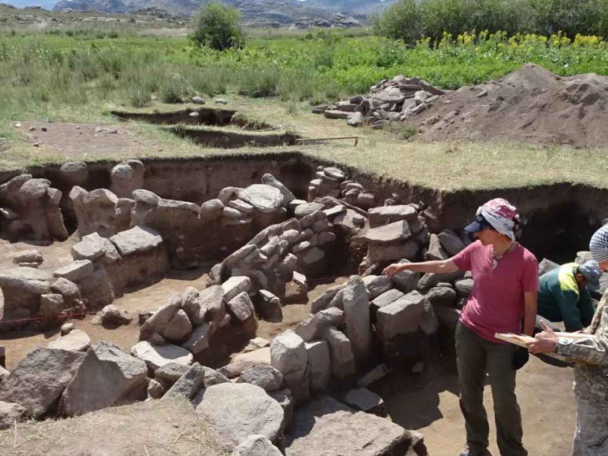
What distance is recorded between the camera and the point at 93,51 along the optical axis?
19865 mm

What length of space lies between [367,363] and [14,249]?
5.17 meters

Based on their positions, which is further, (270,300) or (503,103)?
(503,103)

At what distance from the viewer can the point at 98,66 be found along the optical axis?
18.0m

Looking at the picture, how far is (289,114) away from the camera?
15.0m

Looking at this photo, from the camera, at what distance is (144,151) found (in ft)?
33.8

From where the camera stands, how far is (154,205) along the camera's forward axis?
27.4 feet

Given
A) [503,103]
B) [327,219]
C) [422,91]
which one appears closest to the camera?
[327,219]

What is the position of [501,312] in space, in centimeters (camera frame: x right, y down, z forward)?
(128, 55, 429)

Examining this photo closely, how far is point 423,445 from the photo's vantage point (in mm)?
5031

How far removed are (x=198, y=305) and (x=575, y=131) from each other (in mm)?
8587

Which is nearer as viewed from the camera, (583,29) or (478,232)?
(478,232)

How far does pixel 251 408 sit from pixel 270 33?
166ft

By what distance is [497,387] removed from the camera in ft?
14.3

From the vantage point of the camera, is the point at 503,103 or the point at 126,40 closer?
the point at 503,103

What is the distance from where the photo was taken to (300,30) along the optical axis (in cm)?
7329

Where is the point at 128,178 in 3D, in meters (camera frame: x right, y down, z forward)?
(-2.57, -0.72, 9.37)

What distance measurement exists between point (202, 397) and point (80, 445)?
94 cm

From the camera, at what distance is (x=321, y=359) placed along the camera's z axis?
533 centimetres

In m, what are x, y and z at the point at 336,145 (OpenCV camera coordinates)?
(0.56, -1.42, 11.26)

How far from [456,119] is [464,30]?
18542 mm

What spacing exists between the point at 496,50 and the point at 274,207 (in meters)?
15.3

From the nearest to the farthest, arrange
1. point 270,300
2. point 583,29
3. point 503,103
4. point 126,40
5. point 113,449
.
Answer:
point 113,449
point 270,300
point 503,103
point 583,29
point 126,40
